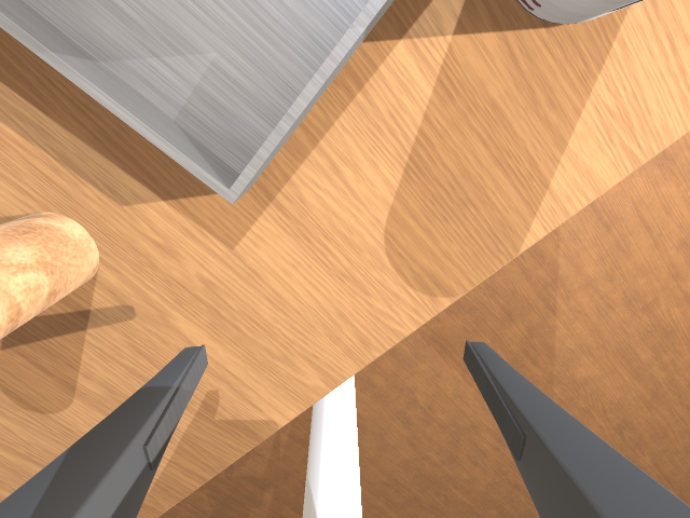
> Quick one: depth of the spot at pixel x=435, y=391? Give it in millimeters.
1199 millimeters
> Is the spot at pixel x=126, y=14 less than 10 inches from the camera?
yep
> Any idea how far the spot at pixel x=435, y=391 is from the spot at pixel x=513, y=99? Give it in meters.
1.184 meters
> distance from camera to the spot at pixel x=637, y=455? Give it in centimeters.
133.2 centimeters
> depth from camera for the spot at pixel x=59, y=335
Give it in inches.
8.1 inches
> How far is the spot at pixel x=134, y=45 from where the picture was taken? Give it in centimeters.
14.8 centimeters
